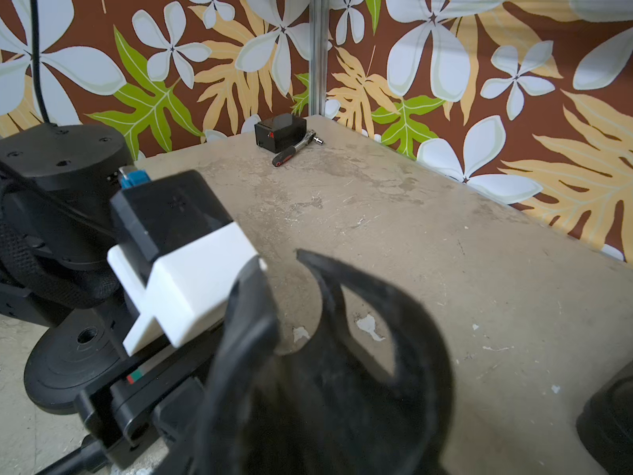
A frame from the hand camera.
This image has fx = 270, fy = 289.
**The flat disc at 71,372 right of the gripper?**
no

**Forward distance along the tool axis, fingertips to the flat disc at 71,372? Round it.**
The flat disc at 71,372 is 0.10 m ahead.

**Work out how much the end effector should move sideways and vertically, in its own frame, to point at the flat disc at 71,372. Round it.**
Go 0.20 m left and 0.12 m down.

